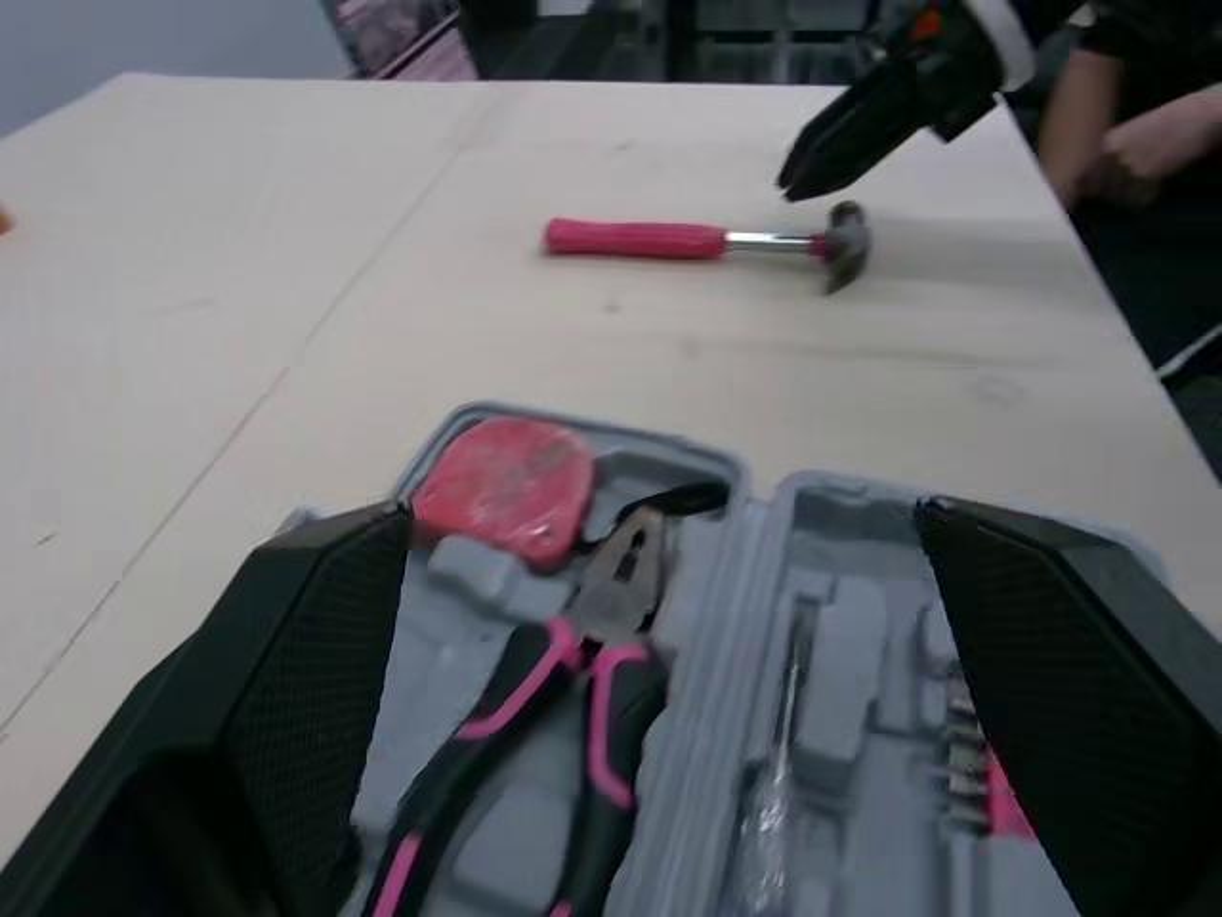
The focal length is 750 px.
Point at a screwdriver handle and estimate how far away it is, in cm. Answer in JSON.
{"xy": [569, 237], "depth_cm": 43.4}
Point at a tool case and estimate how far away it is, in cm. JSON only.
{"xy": [308, 736], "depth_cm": 6.7}
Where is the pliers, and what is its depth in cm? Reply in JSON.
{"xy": [596, 639], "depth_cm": 22.7}
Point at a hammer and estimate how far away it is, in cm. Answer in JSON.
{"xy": [842, 247], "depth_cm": 38.4}
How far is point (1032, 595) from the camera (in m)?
0.075
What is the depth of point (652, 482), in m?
0.285
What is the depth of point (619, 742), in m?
0.199
